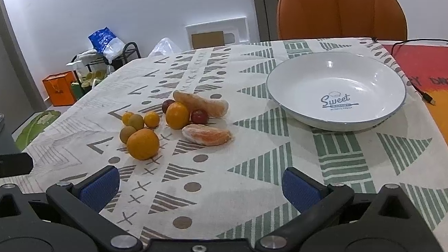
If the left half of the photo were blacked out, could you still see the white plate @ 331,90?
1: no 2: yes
2: yes
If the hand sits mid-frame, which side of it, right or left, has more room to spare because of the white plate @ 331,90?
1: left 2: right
1: left
